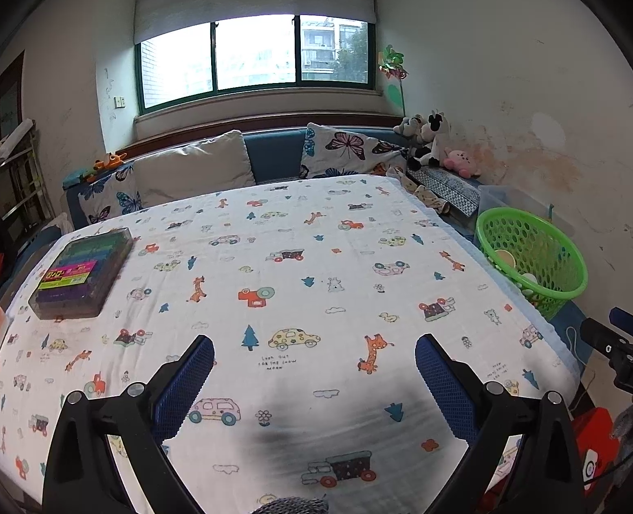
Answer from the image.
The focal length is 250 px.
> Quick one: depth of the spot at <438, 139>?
117.6 cm.
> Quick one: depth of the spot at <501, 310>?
26.3 cm.
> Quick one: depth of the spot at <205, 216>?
48.7 cm.
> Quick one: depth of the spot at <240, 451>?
15.0 cm.
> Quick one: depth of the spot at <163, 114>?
145.5 cm.
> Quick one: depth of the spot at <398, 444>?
15.3 cm.
